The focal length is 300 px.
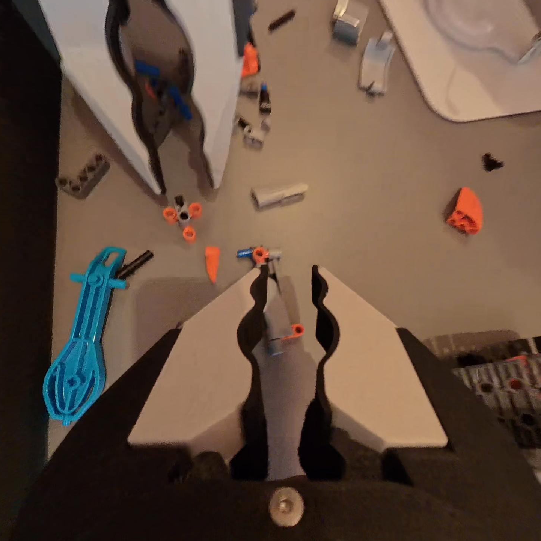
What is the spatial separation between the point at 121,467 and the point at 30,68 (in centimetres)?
24.7

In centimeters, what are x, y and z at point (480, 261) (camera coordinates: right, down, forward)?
(16.5, -0.6, 22.7)

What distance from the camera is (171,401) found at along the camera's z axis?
7.0 cm

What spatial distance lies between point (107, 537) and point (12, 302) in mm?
159

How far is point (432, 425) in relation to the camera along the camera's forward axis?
61 millimetres

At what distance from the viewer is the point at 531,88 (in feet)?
0.96

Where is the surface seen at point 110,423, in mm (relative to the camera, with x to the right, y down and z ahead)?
(-35, 34, 66)

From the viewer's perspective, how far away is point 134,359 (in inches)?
6.87

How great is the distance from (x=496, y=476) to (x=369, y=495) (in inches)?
1.06

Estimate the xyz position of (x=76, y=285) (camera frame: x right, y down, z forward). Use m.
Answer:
(-0.112, 0.010, 0.184)

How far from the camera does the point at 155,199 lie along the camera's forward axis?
0.21m

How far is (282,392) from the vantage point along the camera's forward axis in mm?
178

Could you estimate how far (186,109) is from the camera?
221mm

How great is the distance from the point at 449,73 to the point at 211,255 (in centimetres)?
27.6

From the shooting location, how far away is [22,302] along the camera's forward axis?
163 mm

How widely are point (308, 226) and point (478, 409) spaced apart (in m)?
0.17

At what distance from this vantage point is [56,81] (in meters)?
0.22

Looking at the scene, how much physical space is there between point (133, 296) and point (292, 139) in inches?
6.29
